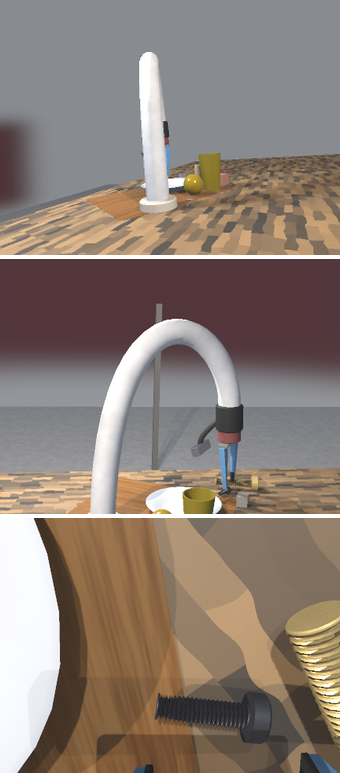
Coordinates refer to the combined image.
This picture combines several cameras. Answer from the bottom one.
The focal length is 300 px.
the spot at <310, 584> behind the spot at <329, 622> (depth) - 0.024 m
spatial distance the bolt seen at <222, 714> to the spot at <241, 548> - 0.059 m
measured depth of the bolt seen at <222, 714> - 0.105 m
